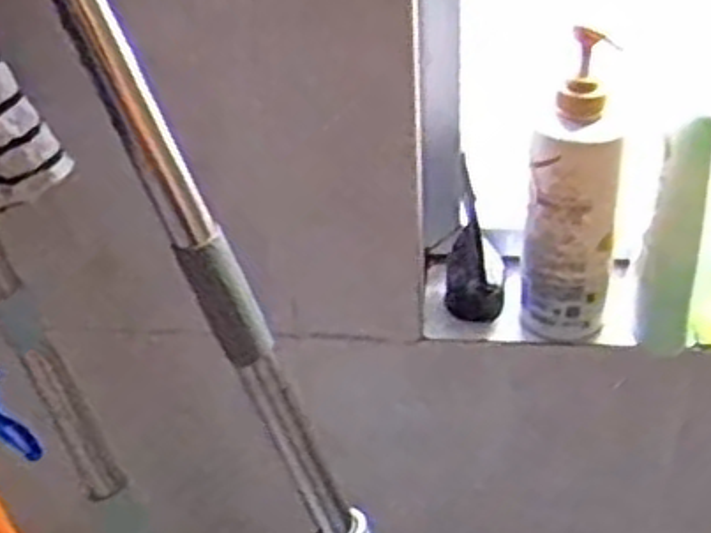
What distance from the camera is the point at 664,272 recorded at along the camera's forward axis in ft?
2.652

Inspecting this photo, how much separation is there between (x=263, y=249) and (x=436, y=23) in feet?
0.659

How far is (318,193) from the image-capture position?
757mm

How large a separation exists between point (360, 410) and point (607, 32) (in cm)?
37.2

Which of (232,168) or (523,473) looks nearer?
(232,168)

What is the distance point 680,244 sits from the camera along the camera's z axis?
0.787m

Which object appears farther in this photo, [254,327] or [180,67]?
[180,67]

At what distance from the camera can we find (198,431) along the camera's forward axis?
849mm

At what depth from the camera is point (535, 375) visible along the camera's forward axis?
2.671 feet

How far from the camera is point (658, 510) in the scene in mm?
891

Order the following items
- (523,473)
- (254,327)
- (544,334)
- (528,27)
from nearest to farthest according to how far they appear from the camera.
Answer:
(254,327)
(528,27)
(544,334)
(523,473)

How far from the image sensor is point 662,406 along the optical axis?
0.825 meters

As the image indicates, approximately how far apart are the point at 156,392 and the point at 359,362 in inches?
6.04

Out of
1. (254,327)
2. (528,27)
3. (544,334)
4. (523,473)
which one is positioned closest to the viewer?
(254,327)

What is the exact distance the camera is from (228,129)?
726 mm

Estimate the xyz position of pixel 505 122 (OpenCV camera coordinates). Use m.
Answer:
(0.113, -0.108, 0.805)

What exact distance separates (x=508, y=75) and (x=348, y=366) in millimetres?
253

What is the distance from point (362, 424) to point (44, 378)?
0.248 metres

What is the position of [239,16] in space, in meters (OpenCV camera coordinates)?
(-0.072, -0.155, 0.678)

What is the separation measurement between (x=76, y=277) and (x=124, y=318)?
5.0cm

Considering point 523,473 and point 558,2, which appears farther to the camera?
point 523,473

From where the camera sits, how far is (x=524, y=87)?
2.487 ft

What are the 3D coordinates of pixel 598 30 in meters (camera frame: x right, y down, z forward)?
(0.148, -0.144, 0.647)
